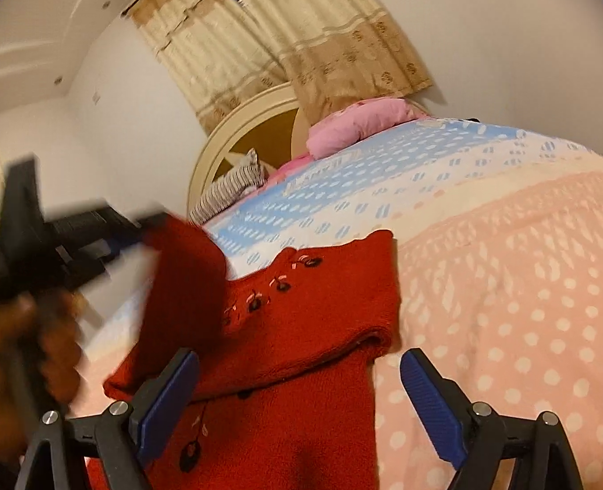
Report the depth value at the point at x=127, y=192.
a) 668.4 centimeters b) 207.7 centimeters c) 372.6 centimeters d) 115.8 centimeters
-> b
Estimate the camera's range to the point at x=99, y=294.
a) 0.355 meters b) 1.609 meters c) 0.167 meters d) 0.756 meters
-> b
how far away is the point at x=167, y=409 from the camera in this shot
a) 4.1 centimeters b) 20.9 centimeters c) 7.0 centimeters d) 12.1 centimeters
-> c
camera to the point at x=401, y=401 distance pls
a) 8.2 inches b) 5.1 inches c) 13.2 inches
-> b
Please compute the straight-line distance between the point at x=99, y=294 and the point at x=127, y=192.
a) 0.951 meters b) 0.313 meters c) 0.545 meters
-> a
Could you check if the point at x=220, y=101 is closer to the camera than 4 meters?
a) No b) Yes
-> b
